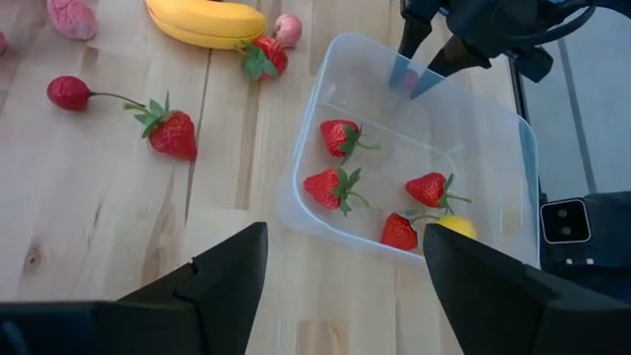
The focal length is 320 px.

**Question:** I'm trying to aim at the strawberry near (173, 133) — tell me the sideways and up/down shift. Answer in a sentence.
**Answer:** You'd go 11.0 cm left and 1.1 cm up.

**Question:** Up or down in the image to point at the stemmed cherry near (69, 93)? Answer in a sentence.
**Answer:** That's a move up.

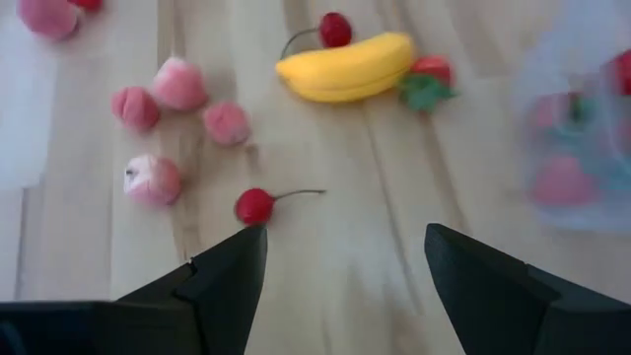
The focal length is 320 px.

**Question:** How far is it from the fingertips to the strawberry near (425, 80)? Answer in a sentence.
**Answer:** The strawberry near (425, 80) is 14.0 cm away.

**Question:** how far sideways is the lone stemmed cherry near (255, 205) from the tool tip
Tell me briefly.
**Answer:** From here, 4.6 cm left.

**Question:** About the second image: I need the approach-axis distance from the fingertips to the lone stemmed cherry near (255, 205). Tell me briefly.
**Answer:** Something like 7.0 cm.

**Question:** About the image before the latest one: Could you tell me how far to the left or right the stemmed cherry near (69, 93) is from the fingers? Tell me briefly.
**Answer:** Maybe 17.3 cm left.

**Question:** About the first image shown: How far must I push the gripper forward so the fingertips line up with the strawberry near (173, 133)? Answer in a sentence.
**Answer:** That'd be 11.9 cm.

